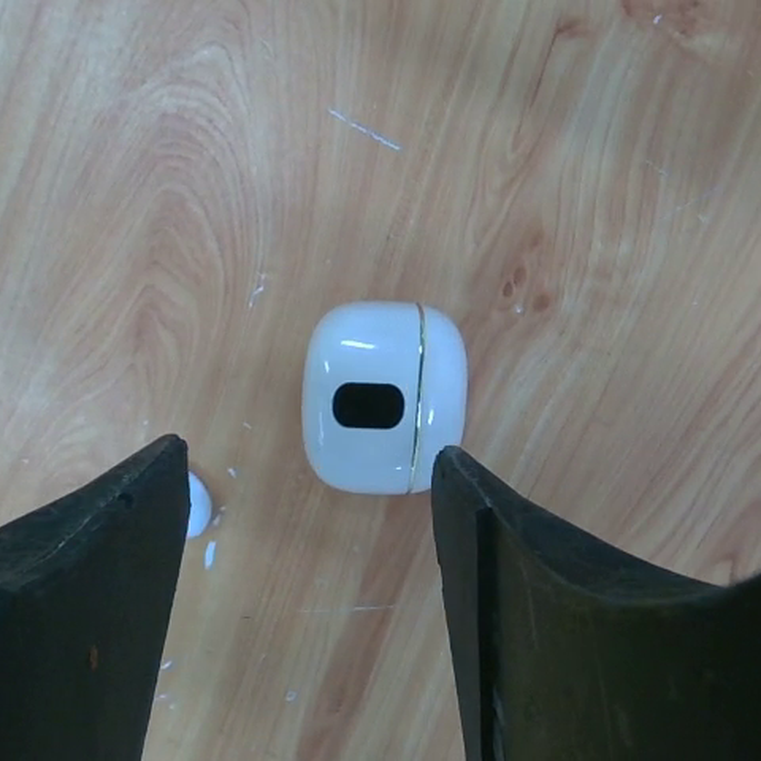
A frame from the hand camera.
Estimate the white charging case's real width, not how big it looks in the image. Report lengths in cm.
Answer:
about 4 cm
